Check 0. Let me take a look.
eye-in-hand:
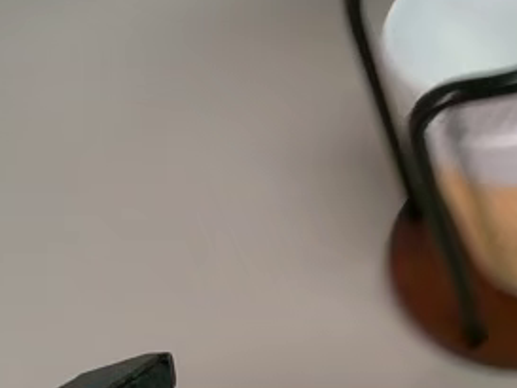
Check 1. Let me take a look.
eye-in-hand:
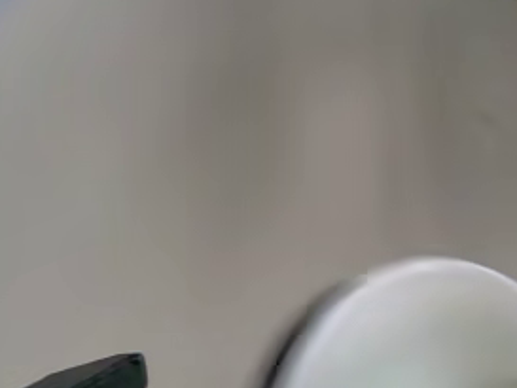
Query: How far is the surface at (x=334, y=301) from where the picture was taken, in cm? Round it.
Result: The image puts the surface at (x=334, y=301) at a depth of 20 cm.
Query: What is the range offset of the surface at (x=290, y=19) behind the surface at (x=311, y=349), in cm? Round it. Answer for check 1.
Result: The distance from the camera to the surface at (x=290, y=19) minus the distance to the surface at (x=311, y=349) comes out to 21 cm.
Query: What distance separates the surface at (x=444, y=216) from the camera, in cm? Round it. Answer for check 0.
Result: The surface at (x=444, y=216) lies at roughly 22 cm from the camera.
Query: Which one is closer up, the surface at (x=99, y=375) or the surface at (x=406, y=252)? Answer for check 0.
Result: Weighing the surface at (x=99, y=375) against the surface at (x=406, y=252) for camera distance, the nearer is the surface at (x=99, y=375).
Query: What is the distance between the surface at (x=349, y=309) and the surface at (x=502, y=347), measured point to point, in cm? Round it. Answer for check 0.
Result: distance from the surface at (x=349, y=309) to the surface at (x=502, y=347) is roughly 6 cm
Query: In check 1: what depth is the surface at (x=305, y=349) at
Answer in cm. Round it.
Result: The surface at (x=305, y=349) has a depth from the camera of 19 cm.
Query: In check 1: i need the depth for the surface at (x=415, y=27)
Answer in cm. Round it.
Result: The image puts the surface at (x=415, y=27) at a depth of 36 cm.
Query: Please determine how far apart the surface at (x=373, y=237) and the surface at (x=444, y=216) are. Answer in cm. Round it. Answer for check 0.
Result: The surface at (x=373, y=237) and the surface at (x=444, y=216) sit about 8 cm from each other.
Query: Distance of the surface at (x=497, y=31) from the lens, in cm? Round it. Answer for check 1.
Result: The depth of the surface at (x=497, y=31) is 34 cm.
